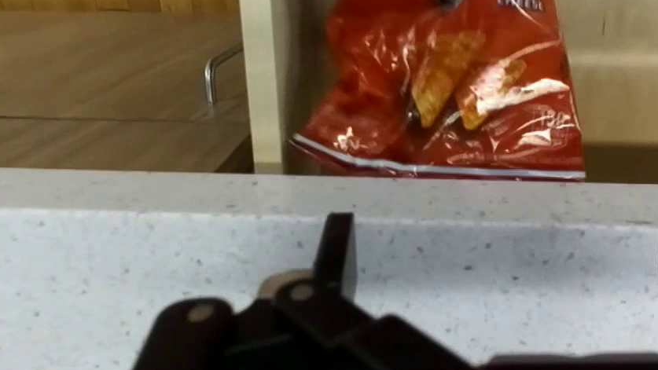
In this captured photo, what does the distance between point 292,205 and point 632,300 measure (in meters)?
0.123

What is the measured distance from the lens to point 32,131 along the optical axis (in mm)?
399

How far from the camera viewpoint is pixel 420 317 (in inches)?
8.08

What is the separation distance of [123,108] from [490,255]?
0.335 meters

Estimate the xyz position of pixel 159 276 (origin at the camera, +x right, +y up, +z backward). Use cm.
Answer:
(-6.0, -3.3, -21.5)

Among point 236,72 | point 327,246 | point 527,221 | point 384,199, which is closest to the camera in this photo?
point 327,246

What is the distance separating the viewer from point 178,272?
0.701ft

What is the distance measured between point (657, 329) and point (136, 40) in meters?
0.664

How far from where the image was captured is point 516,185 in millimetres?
213

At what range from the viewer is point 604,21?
0.294 m

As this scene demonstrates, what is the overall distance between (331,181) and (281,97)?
5.2 centimetres

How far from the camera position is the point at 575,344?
19.9cm

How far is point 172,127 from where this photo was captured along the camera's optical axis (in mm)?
397

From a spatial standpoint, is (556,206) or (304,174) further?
(304,174)

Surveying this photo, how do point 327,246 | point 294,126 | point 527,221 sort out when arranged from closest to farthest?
point 327,246 → point 527,221 → point 294,126

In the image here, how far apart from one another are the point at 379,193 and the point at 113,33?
0.658 meters

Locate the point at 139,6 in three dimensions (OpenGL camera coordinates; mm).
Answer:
(-331, 317, -1057)

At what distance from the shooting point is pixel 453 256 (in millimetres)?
193

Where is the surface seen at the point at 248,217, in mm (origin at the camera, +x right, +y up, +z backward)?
(-27, -11, -200)

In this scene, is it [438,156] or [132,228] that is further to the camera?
[438,156]

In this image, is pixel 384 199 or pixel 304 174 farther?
pixel 304 174

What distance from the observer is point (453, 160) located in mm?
229

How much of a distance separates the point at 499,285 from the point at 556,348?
34mm
